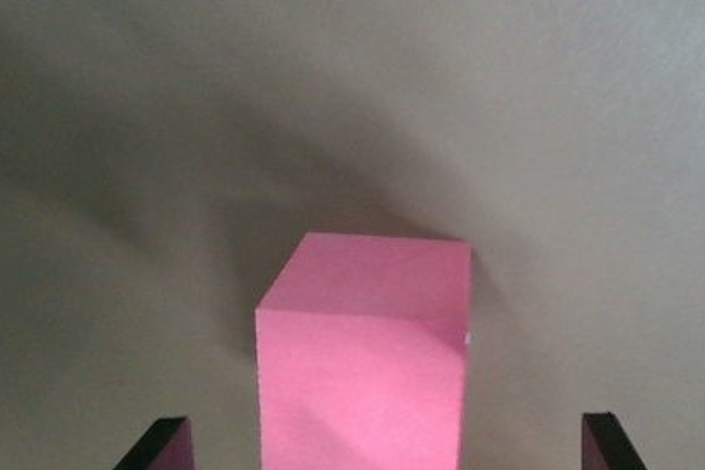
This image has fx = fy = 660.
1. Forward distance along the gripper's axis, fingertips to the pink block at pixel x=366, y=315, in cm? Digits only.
1.4
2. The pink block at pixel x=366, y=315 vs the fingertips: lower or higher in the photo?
Higher
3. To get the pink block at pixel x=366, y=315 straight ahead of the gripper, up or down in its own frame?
up
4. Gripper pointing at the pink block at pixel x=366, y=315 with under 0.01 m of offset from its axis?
No
